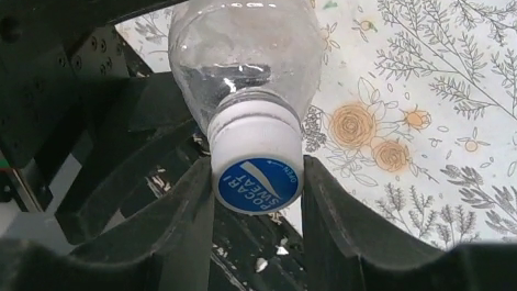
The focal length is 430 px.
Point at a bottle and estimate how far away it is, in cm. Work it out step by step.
Location: (242, 46)
Opposite edges: (177, 84), (320, 34)
Size in pixels = √((320 − 177)² + (84 − 34)²) = 151 px
Actual size ≈ 6.3 cm
Depth = focal length × actual size ÷ size in pixels = 430 × 6.3 ÷ 151 = 17.9 cm
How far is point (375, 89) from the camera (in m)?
0.371
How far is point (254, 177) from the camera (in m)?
0.129
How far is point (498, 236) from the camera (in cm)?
35.0
